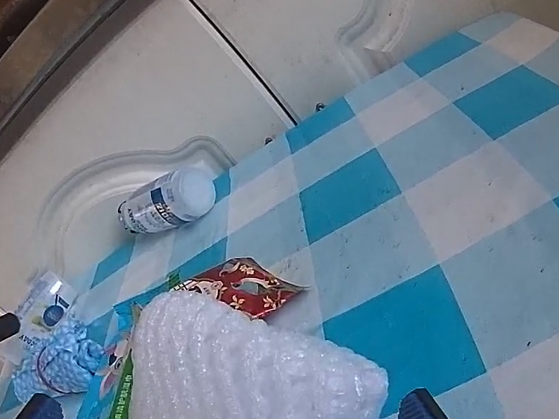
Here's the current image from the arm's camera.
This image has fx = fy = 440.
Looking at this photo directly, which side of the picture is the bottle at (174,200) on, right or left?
left
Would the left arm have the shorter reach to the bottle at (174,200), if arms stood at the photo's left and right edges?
yes
